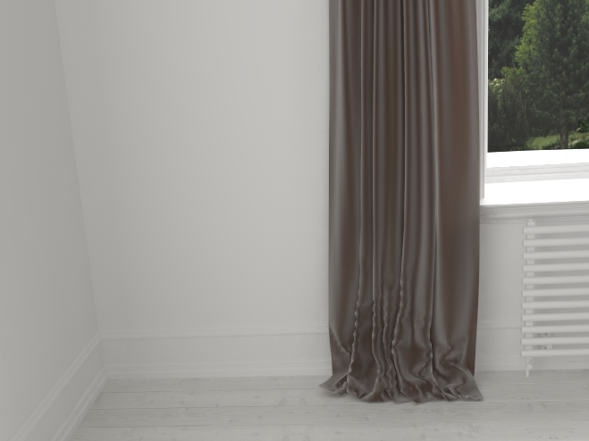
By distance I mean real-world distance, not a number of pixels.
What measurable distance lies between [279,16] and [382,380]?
1370mm

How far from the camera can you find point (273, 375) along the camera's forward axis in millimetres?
3161

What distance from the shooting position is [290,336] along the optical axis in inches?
123

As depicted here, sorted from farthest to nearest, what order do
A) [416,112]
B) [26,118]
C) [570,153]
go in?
[570,153], [416,112], [26,118]

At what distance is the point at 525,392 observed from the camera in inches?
115

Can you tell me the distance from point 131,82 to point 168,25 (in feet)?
0.82

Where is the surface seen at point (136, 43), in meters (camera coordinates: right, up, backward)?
(-0.58, 0.65, -2.91)

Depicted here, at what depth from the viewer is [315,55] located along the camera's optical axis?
9.47 ft

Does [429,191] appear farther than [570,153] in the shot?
No

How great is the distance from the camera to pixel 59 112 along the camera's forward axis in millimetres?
2875

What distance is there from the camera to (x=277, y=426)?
2.75 m

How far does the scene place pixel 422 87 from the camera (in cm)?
276

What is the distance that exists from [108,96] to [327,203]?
91 centimetres

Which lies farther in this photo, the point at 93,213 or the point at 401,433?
the point at 93,213

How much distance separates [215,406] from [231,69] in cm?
125

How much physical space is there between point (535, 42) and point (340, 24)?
0.90m

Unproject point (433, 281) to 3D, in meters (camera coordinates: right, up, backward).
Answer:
(0.51, -0.23, -2.94)

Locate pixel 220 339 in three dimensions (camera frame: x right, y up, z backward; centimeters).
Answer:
(-30, -48, -315)

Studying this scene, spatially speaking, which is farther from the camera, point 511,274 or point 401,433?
point 511,274

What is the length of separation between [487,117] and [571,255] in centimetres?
68

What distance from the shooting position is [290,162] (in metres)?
2.98

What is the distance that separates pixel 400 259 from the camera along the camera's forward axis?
294 centimetres

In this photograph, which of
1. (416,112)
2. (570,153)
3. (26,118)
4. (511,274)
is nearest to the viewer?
(26,118)
